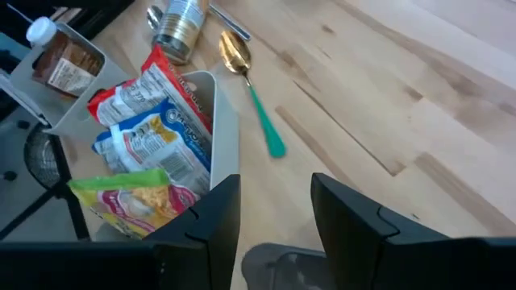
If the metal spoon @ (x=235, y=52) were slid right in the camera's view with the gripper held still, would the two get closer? yes
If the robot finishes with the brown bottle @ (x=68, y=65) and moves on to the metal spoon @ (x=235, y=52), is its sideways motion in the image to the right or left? right
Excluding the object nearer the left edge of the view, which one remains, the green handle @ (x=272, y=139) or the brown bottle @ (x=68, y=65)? the green handle
